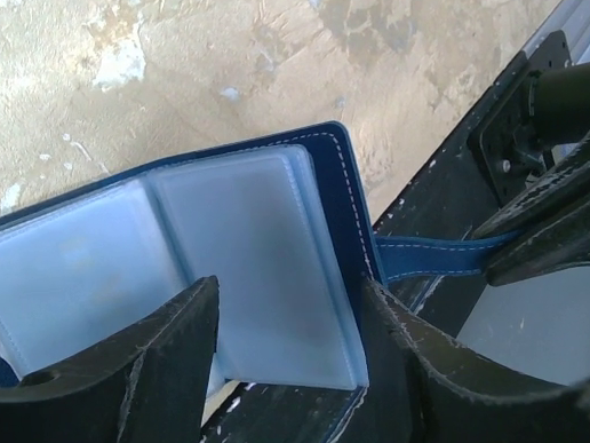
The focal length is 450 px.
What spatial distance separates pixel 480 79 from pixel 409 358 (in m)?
0.316

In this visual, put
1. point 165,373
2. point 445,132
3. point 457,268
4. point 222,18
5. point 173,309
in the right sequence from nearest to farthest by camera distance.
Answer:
1. point 165,373
2. point 173,309
3. point 457,268
4. point 222,18
5. point 445,132

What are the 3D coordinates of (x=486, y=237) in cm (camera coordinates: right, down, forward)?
(6.0, 0.5, 13.7)

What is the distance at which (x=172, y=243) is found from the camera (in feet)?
0.569

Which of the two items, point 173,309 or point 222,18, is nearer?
point 173,309

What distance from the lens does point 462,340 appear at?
0.315m

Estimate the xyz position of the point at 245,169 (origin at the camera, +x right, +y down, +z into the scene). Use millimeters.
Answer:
(-16, -17, 146)

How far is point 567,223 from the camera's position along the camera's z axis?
11.9 centimetres

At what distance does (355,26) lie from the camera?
0.817 ft

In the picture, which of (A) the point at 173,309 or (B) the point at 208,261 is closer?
(A) the point at 173,309

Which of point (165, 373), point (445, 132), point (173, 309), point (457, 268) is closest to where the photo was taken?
point (165, 373)

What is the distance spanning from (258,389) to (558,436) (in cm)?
18.8

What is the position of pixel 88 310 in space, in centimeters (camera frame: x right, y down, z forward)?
(-7.1, 3.1, 15.7)

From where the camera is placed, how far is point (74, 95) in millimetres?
161

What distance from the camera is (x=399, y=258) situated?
0.478ft

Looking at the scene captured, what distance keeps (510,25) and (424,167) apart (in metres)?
0.179

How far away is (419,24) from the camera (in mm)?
287

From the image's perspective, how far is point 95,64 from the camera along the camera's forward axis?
0.165 metres

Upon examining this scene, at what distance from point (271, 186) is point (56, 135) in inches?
3.12

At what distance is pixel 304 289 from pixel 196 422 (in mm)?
55

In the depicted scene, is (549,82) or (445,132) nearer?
(445,132)

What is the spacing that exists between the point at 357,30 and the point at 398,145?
73mm

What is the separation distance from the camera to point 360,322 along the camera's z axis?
0.146 metres
